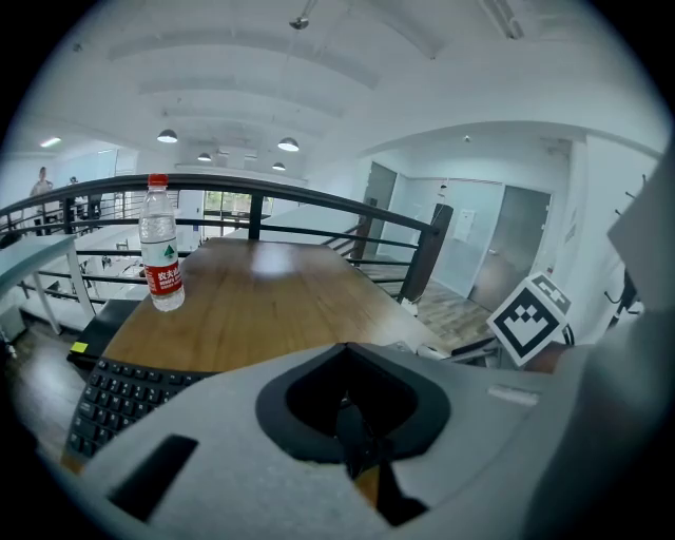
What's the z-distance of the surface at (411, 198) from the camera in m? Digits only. 3.88
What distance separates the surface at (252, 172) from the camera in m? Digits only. 5.45
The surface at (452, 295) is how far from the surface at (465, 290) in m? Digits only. 0.39
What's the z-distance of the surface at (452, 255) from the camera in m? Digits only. 3.06
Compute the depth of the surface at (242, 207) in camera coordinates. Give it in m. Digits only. 5.68
